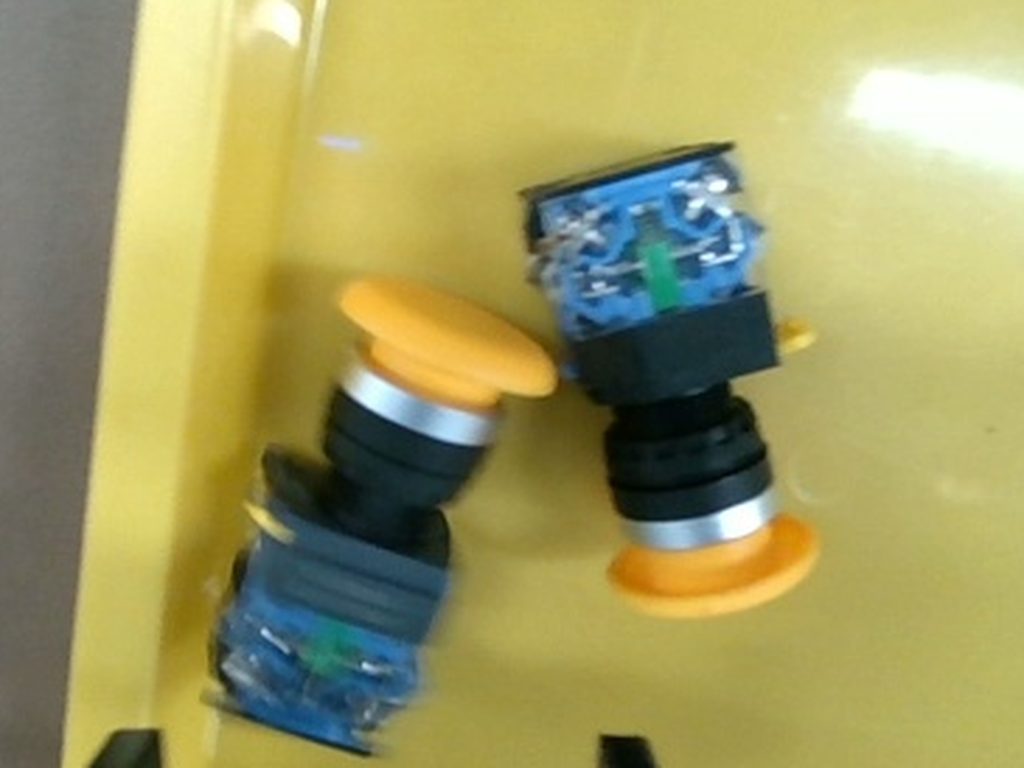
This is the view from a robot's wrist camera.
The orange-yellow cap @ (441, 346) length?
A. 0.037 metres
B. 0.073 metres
A. 0.037 metres
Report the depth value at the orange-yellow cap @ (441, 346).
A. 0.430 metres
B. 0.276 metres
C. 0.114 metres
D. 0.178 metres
D. 0.178 metres
